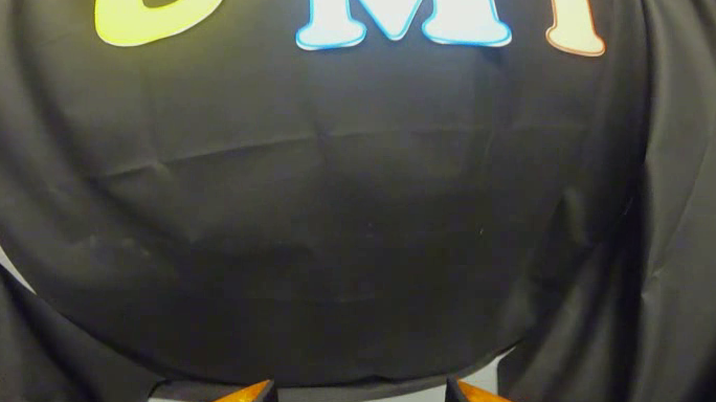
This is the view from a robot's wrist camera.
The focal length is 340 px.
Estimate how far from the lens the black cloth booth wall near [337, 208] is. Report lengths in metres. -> 0.662 metres
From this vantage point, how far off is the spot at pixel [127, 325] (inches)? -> 29.5 inches
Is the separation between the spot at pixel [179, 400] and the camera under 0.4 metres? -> No
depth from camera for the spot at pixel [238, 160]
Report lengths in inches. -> 23.9 inches
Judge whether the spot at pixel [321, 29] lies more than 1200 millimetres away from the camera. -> No
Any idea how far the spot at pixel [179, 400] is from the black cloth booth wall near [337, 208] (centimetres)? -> 92.2 centimetres
